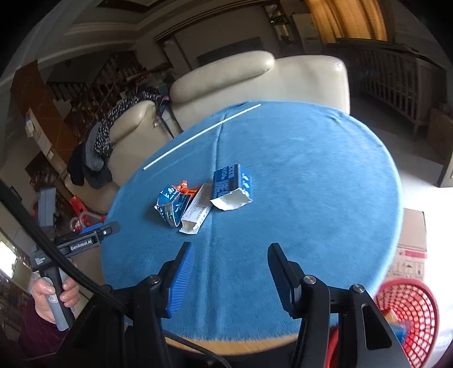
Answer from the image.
How far is the blue toothpaste box at pixel (232, 183) from me, looking through this camera? Report lengths in m.

0.31 meters

the blue toothpaste box at pixel (232, 183) how wide
Report lengths in m.

0.07 meters

